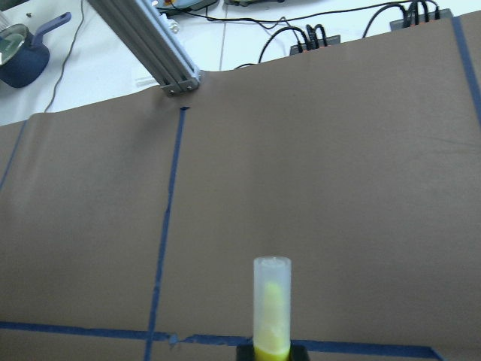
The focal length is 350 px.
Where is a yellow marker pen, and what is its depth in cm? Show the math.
Pixel: (271, 270)
Endpoints: (254, 308), (289, 309)
Size in pixels = √((289 - 254)² + (309 - 308)²) = 35 px
True size ≈ 1.4 cm
Depth = focal length × true size / size in pixels = 350 × 1.4 / 35 = 14.0 cm
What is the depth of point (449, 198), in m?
0.365
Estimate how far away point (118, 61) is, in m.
0.887
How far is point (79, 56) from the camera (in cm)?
97.0
